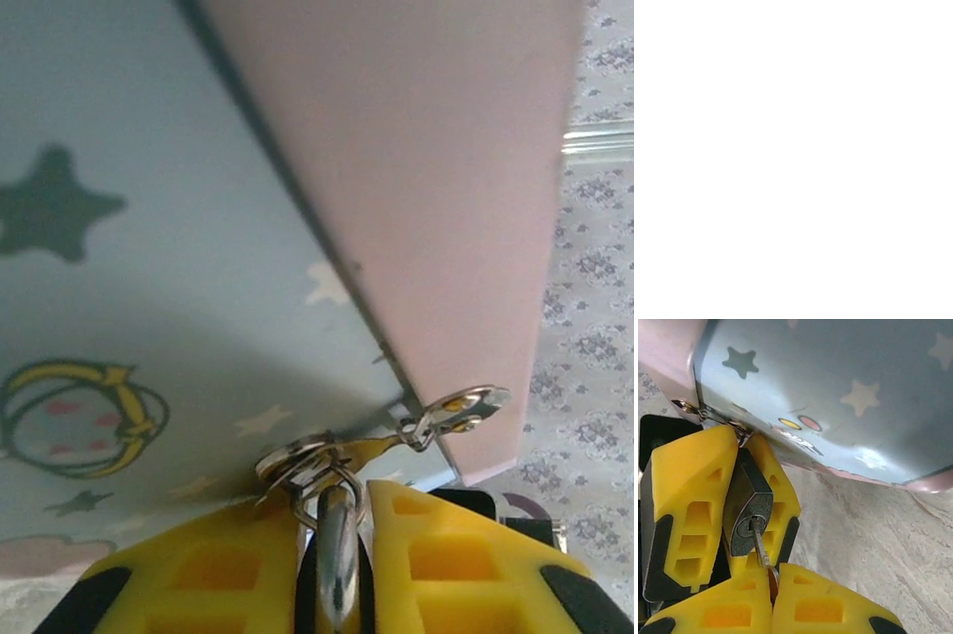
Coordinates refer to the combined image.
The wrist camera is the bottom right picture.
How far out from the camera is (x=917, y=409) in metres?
0.066

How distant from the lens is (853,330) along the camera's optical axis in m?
0.062

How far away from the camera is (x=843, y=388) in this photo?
0.067 metres

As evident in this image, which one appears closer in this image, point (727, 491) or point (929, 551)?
point (727, 491)

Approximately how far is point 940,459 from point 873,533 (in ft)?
0.578

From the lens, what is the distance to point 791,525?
13.6 cm

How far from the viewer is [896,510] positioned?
20.8 cm

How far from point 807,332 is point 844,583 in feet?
0.912

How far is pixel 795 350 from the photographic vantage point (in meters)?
0.064

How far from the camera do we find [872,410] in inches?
2.69

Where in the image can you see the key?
(761, 549)

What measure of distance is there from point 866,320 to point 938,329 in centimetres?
1.4

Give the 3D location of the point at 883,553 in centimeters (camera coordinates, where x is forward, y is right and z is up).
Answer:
(22.9, 6.2, -5.4)

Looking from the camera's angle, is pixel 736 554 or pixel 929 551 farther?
pixel 929 551

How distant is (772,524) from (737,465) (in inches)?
1.29

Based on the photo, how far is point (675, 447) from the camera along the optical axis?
118 millimetres

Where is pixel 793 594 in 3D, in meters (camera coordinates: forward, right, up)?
(0.074, -0.001, -0.028)

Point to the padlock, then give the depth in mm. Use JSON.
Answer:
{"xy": [747, 513], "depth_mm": 107}

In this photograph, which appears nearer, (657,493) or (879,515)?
(657,493)
